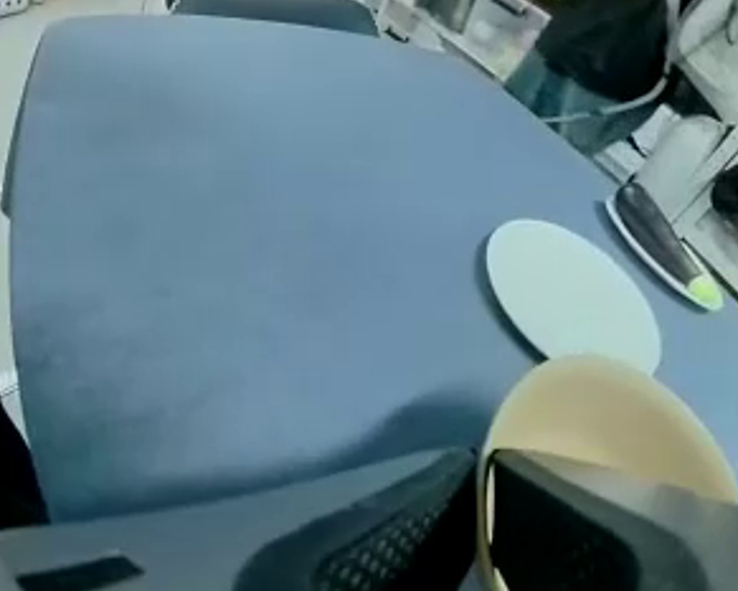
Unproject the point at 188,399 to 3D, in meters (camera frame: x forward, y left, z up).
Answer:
(0.160, 0.075, -0.043)

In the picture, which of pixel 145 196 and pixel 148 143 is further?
pixel 148 143

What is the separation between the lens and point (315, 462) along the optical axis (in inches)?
6.19

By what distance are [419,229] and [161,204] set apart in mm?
160

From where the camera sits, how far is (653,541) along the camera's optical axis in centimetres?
5.4

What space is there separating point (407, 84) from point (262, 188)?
0.278m

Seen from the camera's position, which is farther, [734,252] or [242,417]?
[734,252]

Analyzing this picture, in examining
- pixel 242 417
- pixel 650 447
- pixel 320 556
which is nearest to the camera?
pixel 320 556

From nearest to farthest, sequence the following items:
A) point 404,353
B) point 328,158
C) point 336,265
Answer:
point 404,353
point 336,265
point 328,158

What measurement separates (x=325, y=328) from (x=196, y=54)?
311 mm

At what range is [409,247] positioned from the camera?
0.247 m

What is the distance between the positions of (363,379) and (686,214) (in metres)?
1.317

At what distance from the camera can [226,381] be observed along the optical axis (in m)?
0.170

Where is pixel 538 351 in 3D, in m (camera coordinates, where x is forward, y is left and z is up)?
(0.218, -0.101, -0.036)

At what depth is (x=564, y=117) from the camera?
573 millimetres

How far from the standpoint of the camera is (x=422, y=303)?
22.2 cm

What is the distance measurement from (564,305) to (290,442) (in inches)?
7.61

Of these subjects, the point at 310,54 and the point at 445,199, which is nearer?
the point at 445,199

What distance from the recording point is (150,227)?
205 millimetres

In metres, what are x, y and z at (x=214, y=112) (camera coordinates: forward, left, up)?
(0.281, 0.124, 0.134)

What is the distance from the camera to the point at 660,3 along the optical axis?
375 millimetres

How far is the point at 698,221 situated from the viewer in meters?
0.948

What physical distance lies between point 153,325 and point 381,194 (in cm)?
16.9
